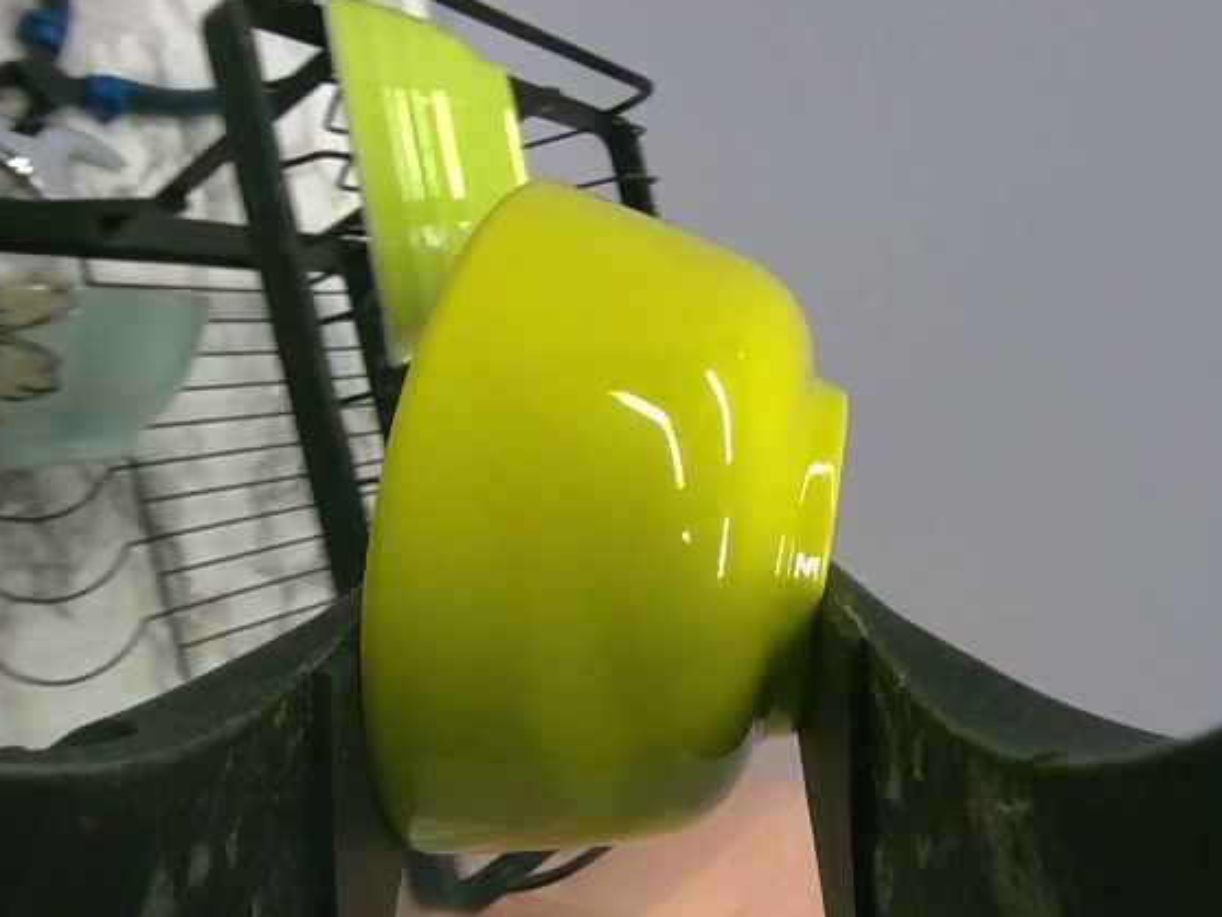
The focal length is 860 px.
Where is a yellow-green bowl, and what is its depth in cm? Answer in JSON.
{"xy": [600, 547], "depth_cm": 9.9}
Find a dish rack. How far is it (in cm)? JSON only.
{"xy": [292, 292], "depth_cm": 22.8}
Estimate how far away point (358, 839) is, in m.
0.10
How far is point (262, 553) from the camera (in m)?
0.47
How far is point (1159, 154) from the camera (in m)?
0.43
